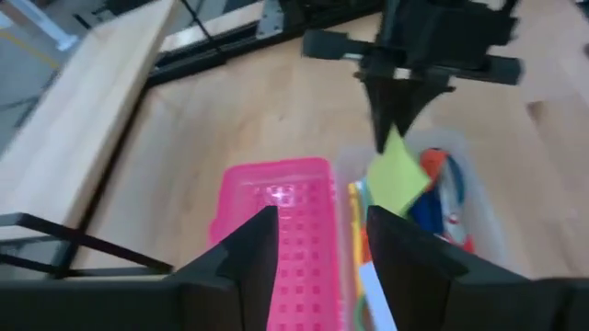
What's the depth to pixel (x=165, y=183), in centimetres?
about 46.9 cm

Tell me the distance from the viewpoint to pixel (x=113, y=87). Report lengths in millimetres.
about 373 mm

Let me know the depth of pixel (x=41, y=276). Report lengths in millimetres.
about 424 mm

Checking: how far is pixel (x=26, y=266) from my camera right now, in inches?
about 15.7 in

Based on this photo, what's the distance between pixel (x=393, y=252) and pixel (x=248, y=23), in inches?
about 24.1 in

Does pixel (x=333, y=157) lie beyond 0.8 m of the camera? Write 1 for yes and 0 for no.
0

